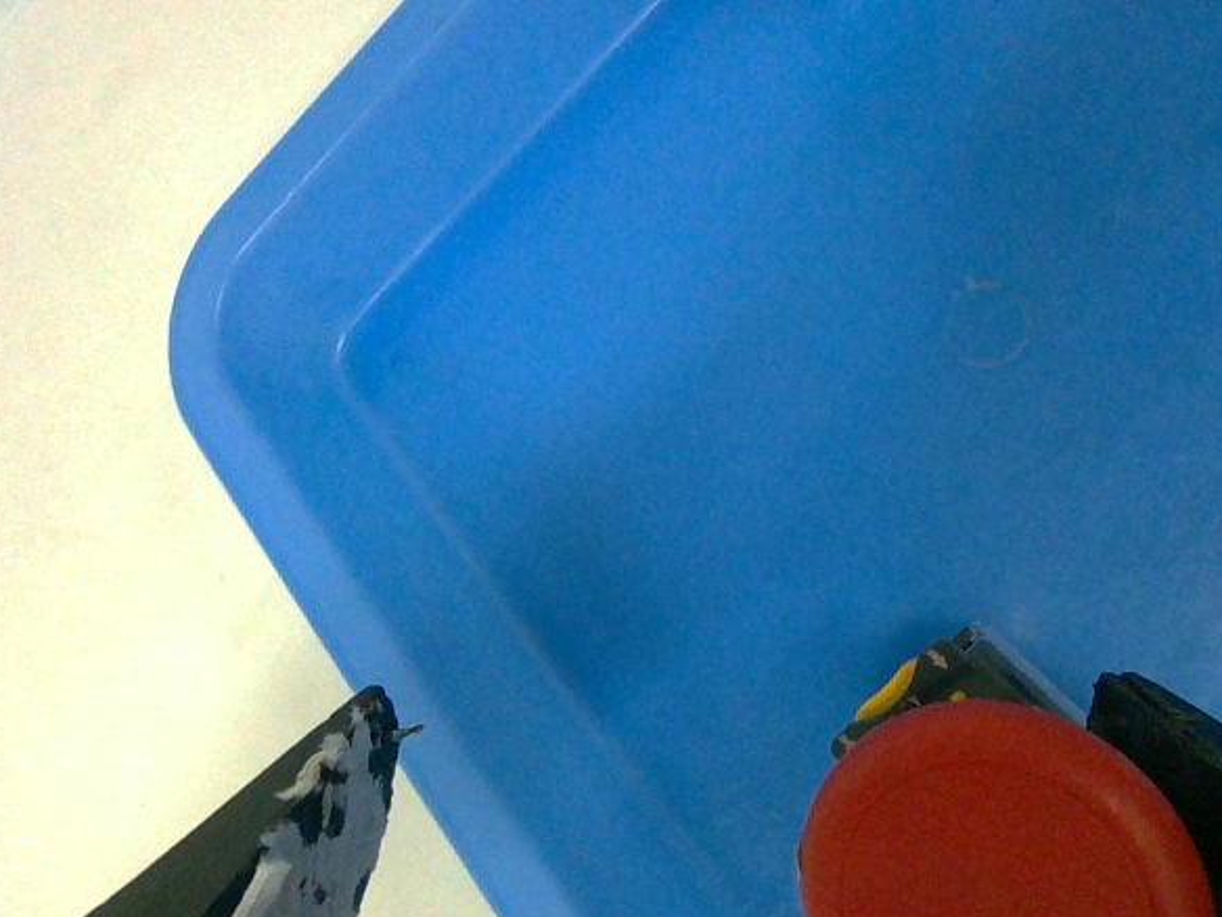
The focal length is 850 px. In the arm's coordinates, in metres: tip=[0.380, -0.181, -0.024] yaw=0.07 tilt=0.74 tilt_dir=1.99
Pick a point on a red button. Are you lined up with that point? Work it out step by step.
Red button: pixel (1007, 855)
Going straight down, the gripper lands at: (827, 688)
Offset right in the picture ≈ 0.026 m
Offset up in the picture ≈ -0.012 m
Picture right, in the arm's axes = (cos(yaw), sin(yaw)) = (cos(0.07), sin(0.07)) = (0.998, 0.070)
Picture up, in the arm's axes = (-sin(yaw), cos(yaw)) = (-0.070, 0.998)
Move = offset right · picture right + offset up · picture up = 0.026 · (0.998, 0.070) + (-0.012) · (-0.070, 0.998) = (0.027, -0.010) m
Goal = tip + move = (0.380, -0.181) + (0.027, -0.010) = (0.407, -0.191) m
Length of the move = √(0.027² + (-0.010)²) = 0.029 m
Lined up (within 0.02 m)? 0.029 ≥ 0.02, so no
